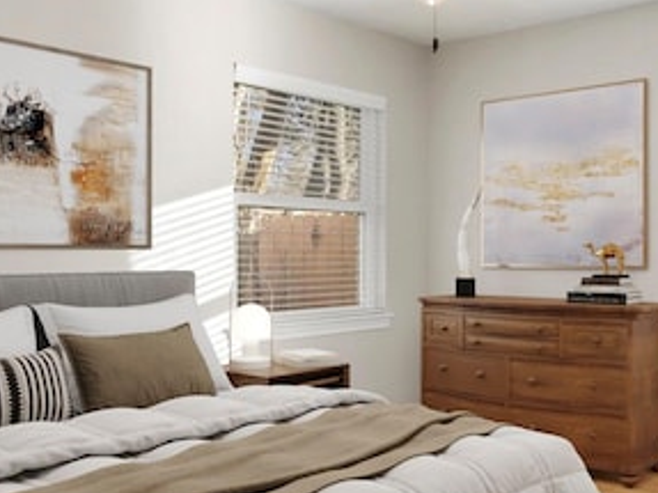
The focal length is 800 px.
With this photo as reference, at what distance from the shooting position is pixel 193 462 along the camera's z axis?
2259mm

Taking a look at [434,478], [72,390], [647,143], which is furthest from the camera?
[647,143]

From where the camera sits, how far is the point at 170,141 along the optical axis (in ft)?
13.8

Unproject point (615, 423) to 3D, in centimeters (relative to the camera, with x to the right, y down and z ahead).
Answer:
(152, 94, 407)

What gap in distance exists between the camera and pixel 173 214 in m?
4.20

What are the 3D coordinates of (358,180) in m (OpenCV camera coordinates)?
(0.21, -0.42, 5.19)

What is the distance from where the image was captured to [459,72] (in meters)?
5.43

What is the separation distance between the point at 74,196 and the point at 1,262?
1.41 feet

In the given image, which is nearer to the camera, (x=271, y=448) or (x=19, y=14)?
(x=271, y=448)

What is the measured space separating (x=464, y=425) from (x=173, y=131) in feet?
7.54

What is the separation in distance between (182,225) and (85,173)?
555 millimetres

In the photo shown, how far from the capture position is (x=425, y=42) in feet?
18.0

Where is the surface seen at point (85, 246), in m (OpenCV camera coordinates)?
(-1.09, 0.01, 3.89)

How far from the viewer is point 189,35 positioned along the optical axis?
4.29 meters

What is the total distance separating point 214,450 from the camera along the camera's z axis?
2385 mm

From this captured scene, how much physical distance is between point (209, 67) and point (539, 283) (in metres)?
2.34

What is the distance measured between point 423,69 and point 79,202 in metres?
2.66

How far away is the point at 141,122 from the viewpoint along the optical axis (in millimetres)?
4068

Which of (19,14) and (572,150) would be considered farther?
(572,150)

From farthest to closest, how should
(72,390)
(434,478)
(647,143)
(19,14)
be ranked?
1. (647,143)
2. (19,14)
3. (72,390)
4. (434,478)

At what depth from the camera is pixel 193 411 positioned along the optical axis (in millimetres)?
2891

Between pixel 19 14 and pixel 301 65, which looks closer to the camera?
pixel 19 14

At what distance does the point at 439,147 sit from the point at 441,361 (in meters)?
1.52
